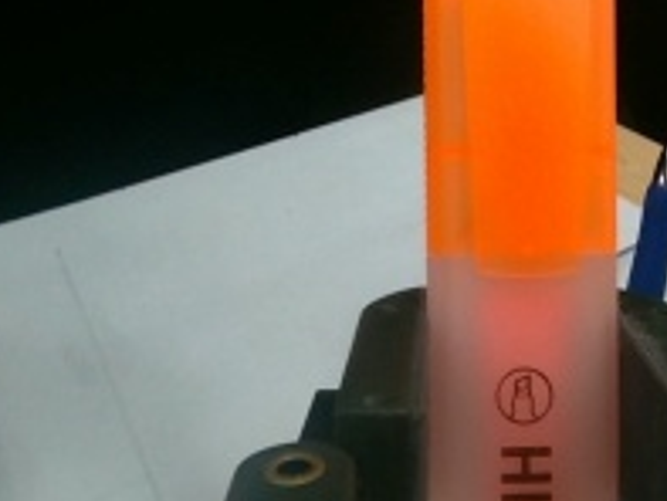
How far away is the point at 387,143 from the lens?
52.1cm

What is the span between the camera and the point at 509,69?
77 millimetres

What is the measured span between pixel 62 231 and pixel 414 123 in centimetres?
24.4

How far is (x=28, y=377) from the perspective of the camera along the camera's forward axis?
0.367 m

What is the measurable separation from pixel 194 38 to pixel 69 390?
19.96 inches

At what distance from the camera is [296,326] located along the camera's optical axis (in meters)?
0.369

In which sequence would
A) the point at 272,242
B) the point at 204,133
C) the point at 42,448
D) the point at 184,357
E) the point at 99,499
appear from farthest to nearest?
the point at 204,133 > the point at 272,242 > the point at 184,357 > the point at 42,448 > the point at 99,499

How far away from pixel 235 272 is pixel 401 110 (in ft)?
0.711

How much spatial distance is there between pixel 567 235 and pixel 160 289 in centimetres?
35.7

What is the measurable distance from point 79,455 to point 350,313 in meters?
0.136

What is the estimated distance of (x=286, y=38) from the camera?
0.842 m

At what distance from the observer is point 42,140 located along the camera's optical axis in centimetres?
72.6

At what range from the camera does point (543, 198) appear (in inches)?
2.99

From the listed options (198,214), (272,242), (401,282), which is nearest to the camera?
(401,282)

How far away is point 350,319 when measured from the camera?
0.368 meters

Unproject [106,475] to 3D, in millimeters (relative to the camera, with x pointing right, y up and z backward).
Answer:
(-90, -91, -308)

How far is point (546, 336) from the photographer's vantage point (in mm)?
75

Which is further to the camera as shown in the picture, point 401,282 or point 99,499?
point 401,282

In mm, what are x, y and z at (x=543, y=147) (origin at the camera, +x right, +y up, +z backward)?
(22, 11, -76)

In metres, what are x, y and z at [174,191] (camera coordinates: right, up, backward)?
(-0.100, 0.037, -0.501)

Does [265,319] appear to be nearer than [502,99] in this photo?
No

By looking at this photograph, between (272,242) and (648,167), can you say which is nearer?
(272,242)
